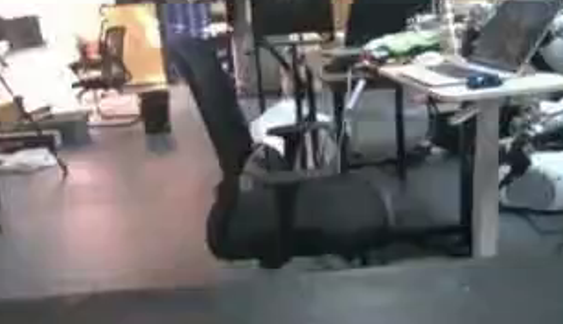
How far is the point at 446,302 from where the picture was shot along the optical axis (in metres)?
0.570

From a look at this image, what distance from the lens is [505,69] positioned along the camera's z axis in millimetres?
1749

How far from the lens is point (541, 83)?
1552 millimetres

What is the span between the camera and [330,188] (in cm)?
185.4

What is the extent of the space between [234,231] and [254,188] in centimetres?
14.6

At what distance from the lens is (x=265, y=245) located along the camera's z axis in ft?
5.629

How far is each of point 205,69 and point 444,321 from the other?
1.275 meters

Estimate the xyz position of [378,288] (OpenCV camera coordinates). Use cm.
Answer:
(9.9, 13.0, 61.4)

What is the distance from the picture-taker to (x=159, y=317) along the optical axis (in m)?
0.604

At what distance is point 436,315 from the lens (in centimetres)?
54.9

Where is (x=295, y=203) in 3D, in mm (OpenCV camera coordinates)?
(38, 120, 1715)

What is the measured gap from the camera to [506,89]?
5.070ft

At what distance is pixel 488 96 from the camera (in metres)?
1.526

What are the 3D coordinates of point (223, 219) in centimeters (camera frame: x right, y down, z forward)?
(-17.0, 17.1, 175.4)
